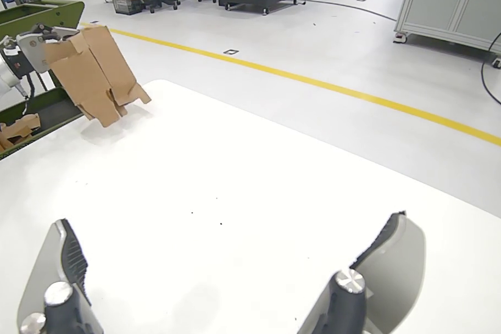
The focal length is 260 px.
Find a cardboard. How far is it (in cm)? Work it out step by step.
Location: (89, 63)
Opposite edges: (66, 91), (122, 56)
Size in pixels = sqrt((122 - 66)**2 + (91 - 56)**2) = 66 px
Real size ~ 13.4 cm
Depth = focal length * real size / size in pixels = 260 * 13.4 / 66 = 52.8 cm
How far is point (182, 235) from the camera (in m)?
0.372
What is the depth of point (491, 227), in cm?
32.9
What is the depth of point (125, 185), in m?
0.446
